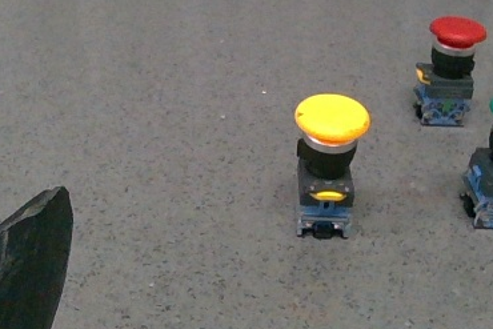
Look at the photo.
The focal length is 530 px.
How far does the camera sit from the yellow button @ column 331, row 167?
10.8 inches.
Is the gripper more to the left than the yellow button @ column 331, row 167 is?
Yes.
